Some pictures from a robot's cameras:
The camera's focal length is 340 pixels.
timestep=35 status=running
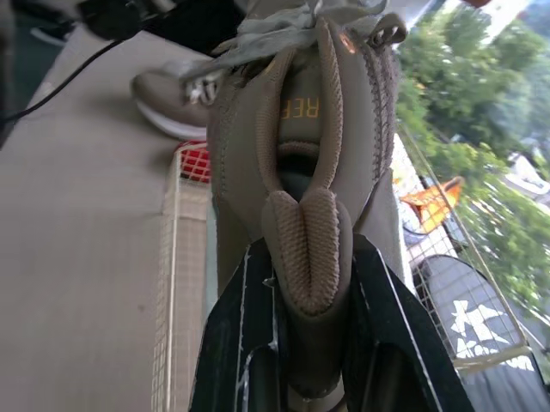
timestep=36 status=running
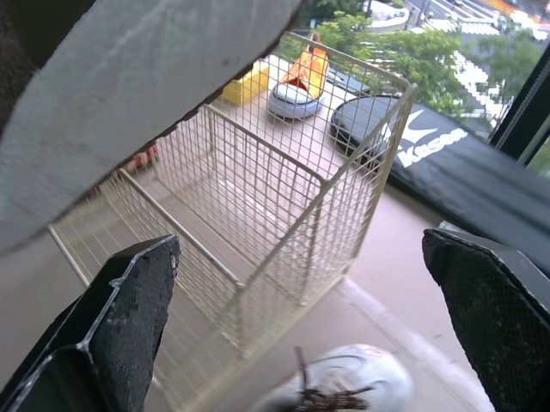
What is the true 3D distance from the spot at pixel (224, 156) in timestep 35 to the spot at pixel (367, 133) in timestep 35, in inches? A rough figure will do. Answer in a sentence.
The spot at pixel (224, 156) in timestep 35 and the spot at pixel (367, 133) in timestep 35 are 2 inches apart.
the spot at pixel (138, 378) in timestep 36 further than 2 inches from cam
yep
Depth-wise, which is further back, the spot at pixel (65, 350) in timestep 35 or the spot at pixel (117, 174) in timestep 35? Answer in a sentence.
Depth comparison of the spot at pixel (65, 350) in timestep 35 and the spot at pixel (117, 174) in timestep 35: the farther is the spot at pixel (117, 174) in timestep 35.
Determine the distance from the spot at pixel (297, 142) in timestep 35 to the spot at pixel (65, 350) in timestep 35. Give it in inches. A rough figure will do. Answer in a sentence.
The estimated distance from the spot at pixel (65, 350) in timestep 35 to the spot at pixel (297, 142) in timestep 35 is 12 inches.
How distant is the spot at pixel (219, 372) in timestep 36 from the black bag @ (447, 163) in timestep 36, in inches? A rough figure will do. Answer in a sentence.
From the black bag @ (447, 163) in timestep 36 to the spot at pixel (219, 372) in timestep 36 it is 15 inches.
